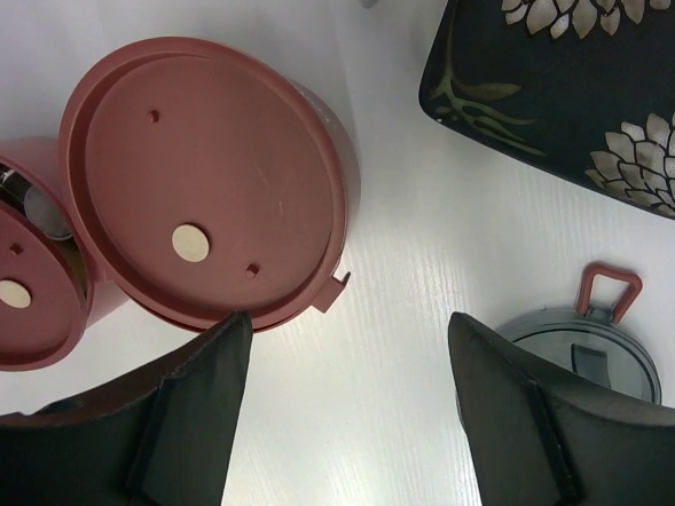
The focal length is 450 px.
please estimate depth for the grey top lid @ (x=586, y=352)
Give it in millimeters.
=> 299 millimeters
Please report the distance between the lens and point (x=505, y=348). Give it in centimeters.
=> 10.7 centimeters
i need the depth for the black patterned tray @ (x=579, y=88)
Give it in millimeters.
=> 258 millimeters
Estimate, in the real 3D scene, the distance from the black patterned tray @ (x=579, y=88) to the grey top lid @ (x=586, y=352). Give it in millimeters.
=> 172 millimeters
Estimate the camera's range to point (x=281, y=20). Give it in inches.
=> 11.1 inches
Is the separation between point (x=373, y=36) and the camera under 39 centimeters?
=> yes
